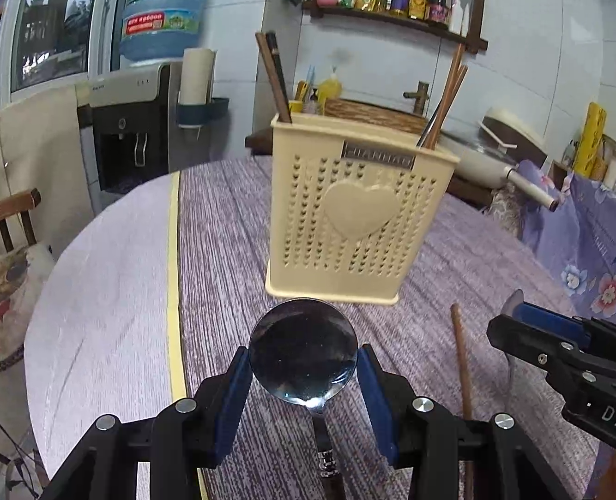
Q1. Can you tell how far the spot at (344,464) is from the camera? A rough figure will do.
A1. 137 mm

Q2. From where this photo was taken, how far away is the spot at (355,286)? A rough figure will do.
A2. 255 mm

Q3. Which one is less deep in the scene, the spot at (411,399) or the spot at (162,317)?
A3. The spot at (411,399)

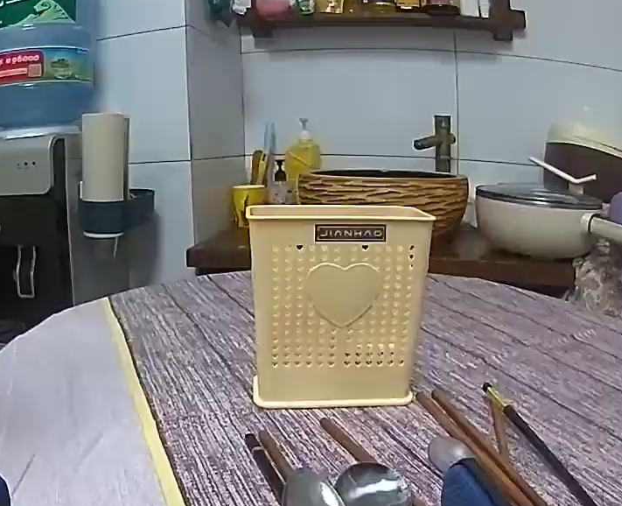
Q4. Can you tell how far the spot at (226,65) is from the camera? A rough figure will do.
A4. 1296 mm

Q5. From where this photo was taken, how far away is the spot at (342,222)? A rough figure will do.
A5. 387 mm

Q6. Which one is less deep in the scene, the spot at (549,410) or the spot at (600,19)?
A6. The spot at (549,410)

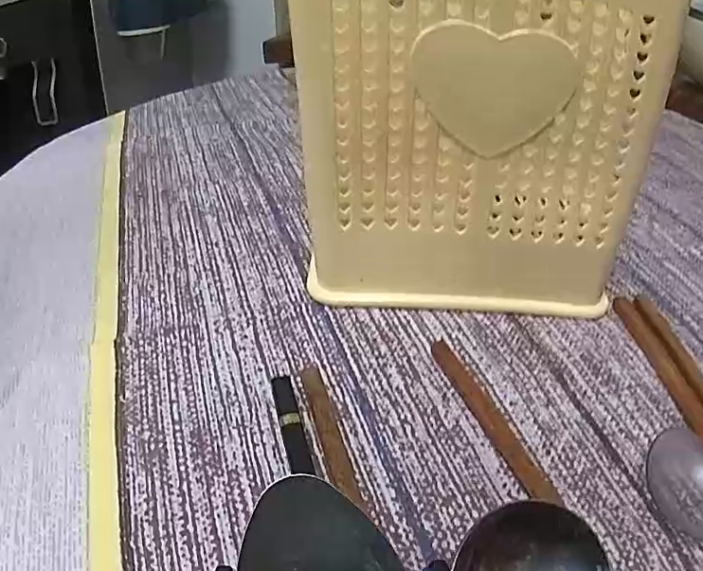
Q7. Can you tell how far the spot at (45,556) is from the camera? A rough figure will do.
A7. 141 mm

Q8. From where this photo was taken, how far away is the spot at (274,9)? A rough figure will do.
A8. 855 mm

